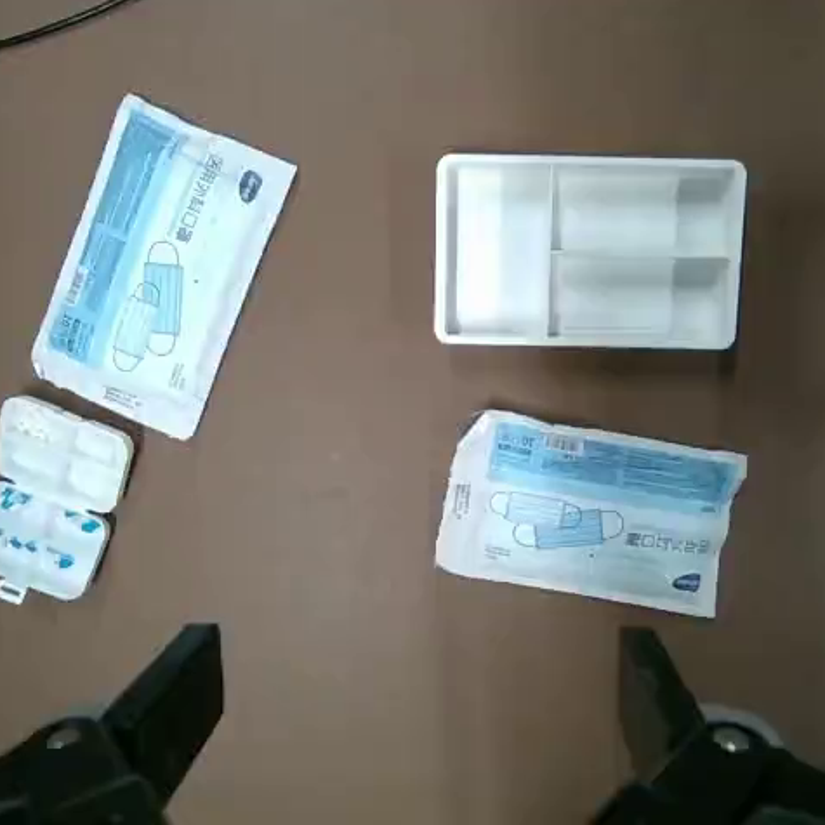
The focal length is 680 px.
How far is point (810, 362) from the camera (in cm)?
56.0
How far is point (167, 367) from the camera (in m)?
0.560
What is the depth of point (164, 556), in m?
0.586
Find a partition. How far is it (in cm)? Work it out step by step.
Location: (591, 252)
Edge pixels: (436, 247), (740, 256)
Apparent size = √((740 - 436)² + (256 - 247)²) = 304 px
True size ≈ 23.6 cm
Distance = focal length × true size / apparent size = 680 × 23.6 / 304 = 52.8 cm
